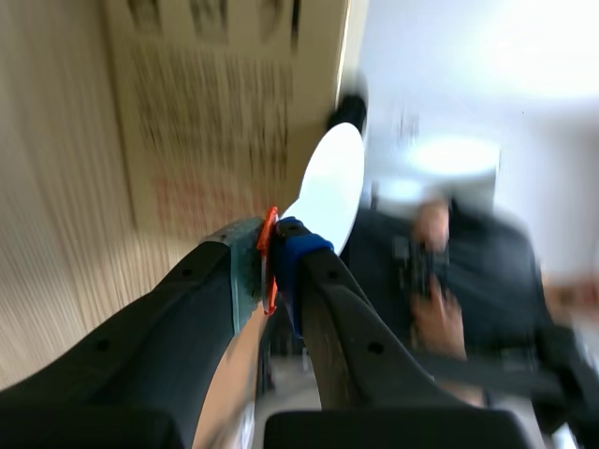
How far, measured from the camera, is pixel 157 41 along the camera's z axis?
0.514ft

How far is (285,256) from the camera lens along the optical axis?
0.100 m

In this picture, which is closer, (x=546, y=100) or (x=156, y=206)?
(x=156, y=206)

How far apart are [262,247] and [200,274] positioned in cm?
2.9

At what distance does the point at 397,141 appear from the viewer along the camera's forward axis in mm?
2775

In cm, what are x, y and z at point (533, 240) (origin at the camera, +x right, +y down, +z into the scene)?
(157.0, 13.0, 249.0)

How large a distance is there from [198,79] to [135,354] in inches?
5.24

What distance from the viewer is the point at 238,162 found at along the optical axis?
17.8cm

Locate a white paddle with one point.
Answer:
[330,185]

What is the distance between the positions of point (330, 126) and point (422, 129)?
2765 mm

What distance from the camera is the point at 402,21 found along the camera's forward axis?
181.3 centimetres

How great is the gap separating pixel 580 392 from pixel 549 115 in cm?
216.0

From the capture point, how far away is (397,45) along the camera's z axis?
200.9 centimetres

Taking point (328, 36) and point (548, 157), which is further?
point (548, 157)

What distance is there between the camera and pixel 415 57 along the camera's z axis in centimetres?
208.5

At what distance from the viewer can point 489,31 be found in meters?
1.718

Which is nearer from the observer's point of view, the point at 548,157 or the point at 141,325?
the point at 141,325

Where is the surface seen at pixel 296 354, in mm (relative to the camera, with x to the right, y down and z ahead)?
(-20, 303, 832)
